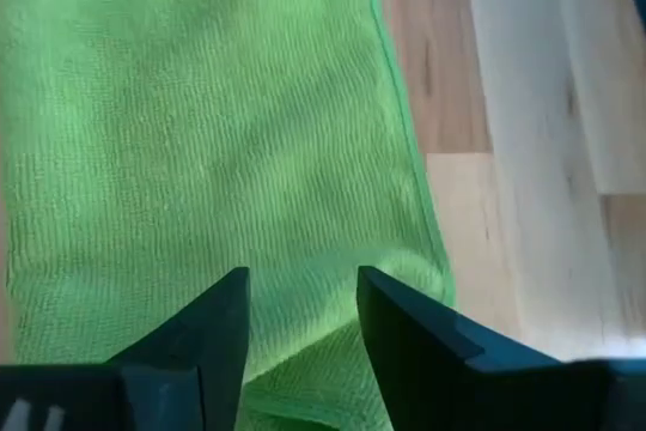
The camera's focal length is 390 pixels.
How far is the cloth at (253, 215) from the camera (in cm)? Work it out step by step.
Physical size ≈ 15.5 cm
Opposite edges: (7, 215), (434, 215)
Size in the image = 434 - 7 = 427 px
Depth = focal length × physical size / size in the image = 390 × 15.5 / 427 = 14.2 cm
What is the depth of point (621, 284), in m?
0.15
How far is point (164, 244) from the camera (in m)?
0.14
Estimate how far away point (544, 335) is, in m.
0.15
